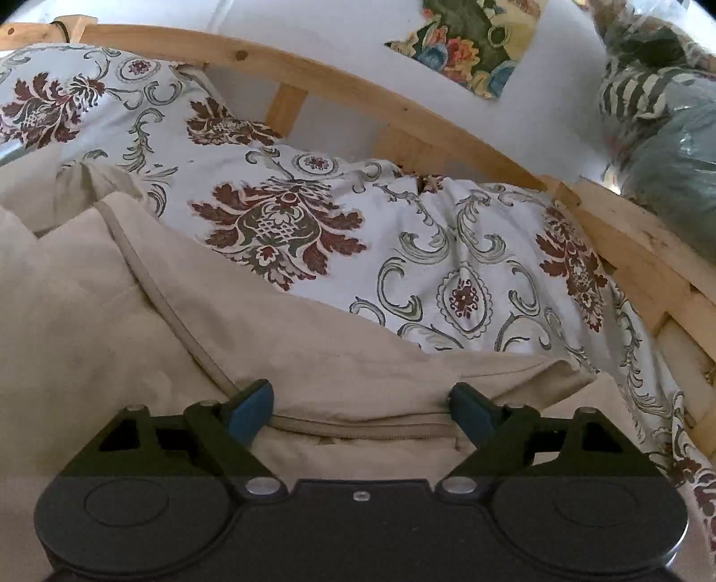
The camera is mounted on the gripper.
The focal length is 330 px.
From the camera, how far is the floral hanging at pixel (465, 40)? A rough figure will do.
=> 43 centimetres.
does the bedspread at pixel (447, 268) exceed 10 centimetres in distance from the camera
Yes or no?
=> Yes.
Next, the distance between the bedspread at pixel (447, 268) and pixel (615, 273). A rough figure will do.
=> 30 centimetres.
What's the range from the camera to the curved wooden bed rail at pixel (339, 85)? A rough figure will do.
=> 43 centimetres.
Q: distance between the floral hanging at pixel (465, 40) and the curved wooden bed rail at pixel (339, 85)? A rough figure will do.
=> 26 centimetres.
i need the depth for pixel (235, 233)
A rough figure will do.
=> 26 centimetres.
